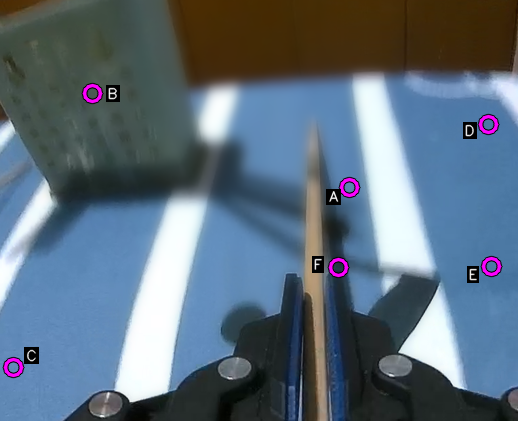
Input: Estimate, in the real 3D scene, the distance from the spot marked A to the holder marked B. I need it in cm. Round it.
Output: About 17 cm.
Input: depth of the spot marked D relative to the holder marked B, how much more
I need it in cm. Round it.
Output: About 5 cm.
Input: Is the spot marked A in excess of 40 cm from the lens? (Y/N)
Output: N.
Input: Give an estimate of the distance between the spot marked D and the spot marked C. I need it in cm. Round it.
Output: About 37 cm.
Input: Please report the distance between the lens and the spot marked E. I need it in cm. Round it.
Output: About 20 cm.
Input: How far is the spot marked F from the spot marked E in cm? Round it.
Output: About 8 cm.
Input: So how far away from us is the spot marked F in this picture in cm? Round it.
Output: About 22 cm.
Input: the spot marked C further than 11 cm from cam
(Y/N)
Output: Y.
